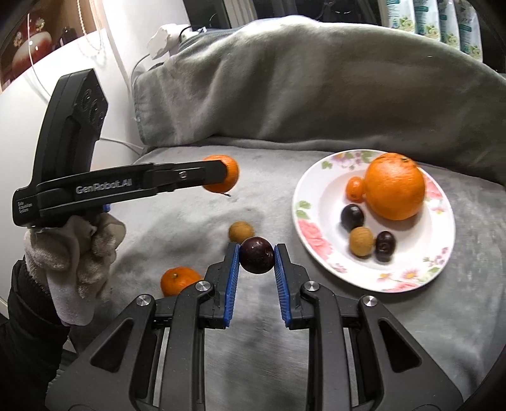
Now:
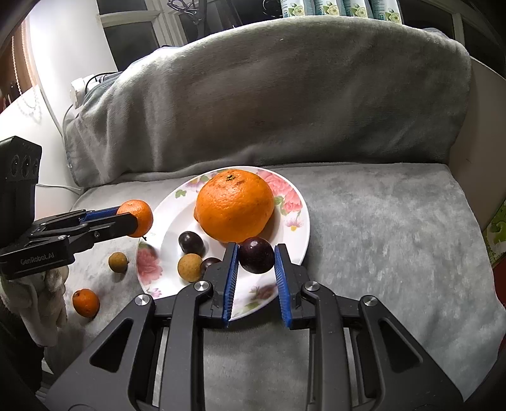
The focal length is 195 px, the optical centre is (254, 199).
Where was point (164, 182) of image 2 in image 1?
[280, 152]
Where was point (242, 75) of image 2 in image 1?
[394, 72]
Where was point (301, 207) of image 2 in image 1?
[442, 197]
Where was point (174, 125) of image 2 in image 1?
[315, 94]
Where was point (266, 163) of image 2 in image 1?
hidden
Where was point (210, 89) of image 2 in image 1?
[365, 73]
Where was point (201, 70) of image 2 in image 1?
[360, 53]
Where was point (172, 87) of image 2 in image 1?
[327, 57]
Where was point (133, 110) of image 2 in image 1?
[260, 67]
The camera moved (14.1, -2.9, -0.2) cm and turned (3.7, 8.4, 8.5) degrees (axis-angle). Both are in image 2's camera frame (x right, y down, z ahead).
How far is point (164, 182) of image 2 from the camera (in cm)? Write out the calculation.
Same point in image 1: (280, 152)
Lens distortion: too large to triangulate
Depth ≈ 31.3 cm
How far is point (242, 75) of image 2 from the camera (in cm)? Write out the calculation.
Same point in image 1: (394, 72)
Lens distortion: too large to triangulate
Depth ≈ 19.2 cm
